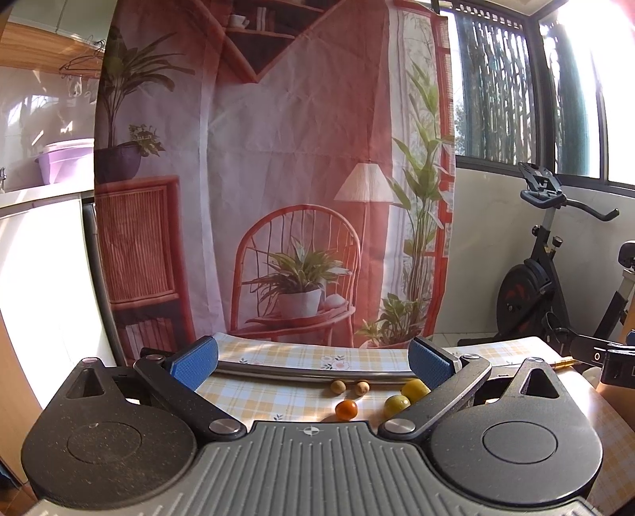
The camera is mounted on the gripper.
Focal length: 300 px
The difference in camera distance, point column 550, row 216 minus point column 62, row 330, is 16.0 cm.
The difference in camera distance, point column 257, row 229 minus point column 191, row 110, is 16.7 cm.
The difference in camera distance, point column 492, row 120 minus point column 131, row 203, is 83.6 cm.
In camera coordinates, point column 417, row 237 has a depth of 105.6 cm.
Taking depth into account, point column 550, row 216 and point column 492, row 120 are 77.4 cm apart.
